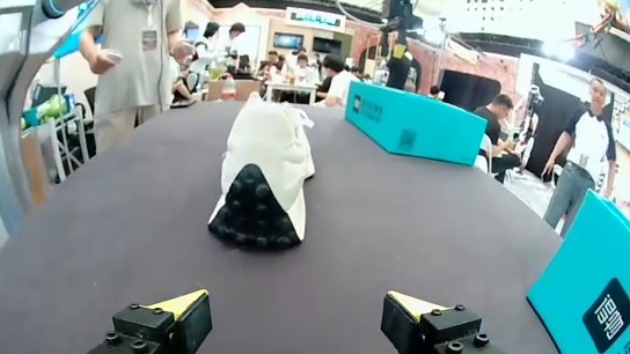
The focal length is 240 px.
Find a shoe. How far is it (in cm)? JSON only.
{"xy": [259, 214], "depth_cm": 19.3}
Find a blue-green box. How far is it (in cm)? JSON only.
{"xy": [409, 124], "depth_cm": 47.6}
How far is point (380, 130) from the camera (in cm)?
54.7
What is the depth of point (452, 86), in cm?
448.7
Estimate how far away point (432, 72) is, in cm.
475.5
